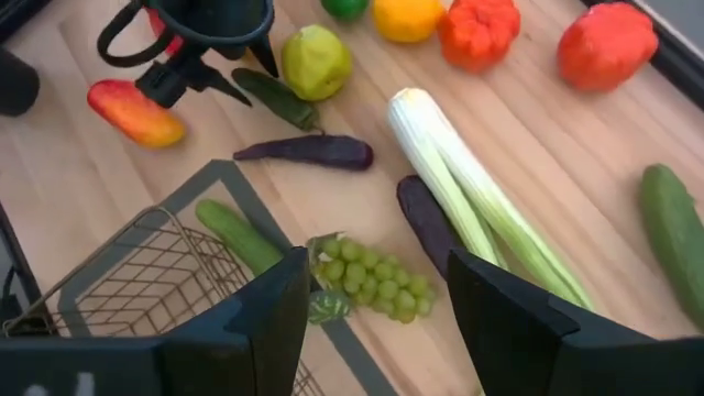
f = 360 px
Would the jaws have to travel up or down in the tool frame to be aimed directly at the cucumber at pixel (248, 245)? down
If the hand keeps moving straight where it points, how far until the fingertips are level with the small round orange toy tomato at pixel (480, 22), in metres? ~0.286 m
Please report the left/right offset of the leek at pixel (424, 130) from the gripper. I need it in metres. 0.060 m right
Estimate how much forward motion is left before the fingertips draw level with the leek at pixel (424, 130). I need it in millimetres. ~252 mm
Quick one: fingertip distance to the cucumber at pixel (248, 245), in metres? ~0.297 m
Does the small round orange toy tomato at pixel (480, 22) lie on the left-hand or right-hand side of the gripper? right
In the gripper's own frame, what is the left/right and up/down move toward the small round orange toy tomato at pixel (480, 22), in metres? 0.114 m right, 0.097 m up
